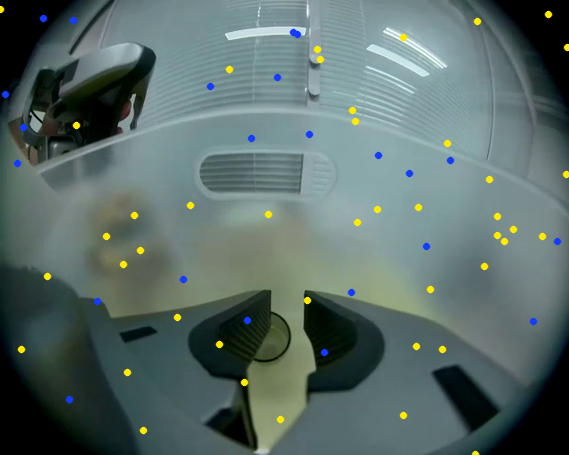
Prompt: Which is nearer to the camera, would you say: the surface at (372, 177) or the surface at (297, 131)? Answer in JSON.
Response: {"value": "surface at (297, 131)"}

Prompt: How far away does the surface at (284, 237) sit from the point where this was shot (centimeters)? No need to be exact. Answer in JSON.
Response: {"value_cm": 44}

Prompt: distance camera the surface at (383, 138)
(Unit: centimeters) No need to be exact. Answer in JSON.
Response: {"value_cm": 33}

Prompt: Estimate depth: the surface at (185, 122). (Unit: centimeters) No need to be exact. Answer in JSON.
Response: {"value_cm": 32}

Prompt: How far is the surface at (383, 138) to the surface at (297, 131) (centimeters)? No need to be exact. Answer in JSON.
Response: {"value_cm": 29}

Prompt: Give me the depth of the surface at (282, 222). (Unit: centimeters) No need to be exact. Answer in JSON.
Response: {"value_cm": 43}

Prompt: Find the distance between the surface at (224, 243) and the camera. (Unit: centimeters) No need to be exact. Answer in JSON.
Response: {"value_cm": 44}

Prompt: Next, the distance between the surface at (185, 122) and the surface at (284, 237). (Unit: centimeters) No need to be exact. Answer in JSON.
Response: {"value_cm": 52}

